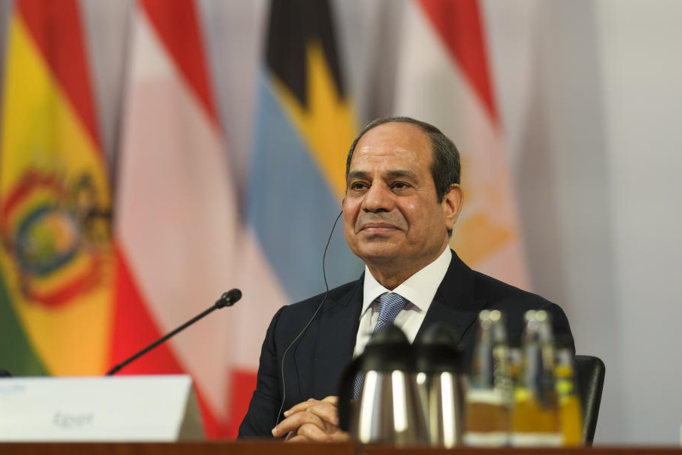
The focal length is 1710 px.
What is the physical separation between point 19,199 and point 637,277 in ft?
8.83

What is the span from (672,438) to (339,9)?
2.47m

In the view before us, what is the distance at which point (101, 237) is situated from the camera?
25.6 ft

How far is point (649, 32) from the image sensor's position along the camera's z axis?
756 centimetres

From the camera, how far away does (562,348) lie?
2.36 m

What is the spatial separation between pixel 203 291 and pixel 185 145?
0.63m

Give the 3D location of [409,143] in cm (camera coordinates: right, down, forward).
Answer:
(19, -23, 477)

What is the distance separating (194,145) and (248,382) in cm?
108

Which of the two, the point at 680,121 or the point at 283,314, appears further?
the point at 680,121

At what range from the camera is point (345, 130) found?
7.39 m

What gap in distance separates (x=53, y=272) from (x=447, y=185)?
327 cm

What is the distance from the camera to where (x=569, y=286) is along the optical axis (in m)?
7.47

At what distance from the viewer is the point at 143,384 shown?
2.53 metres

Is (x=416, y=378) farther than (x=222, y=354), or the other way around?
(x=222, y=354)

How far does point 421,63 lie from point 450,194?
2309 millimetres

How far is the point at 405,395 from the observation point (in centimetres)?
240

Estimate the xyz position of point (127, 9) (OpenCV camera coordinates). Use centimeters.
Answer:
(-102, -104, 820)

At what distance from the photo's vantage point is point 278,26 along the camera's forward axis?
737cm

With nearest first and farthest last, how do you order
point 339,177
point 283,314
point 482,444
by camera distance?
point 482,444 < point 283,314 < point 339,177

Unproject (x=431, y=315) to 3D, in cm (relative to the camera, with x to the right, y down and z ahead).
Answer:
(23, 23, 441)

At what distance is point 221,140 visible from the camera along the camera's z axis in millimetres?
7562

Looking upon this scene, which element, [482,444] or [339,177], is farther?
[339,177]

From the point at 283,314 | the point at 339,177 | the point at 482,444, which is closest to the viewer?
the point at 482,444
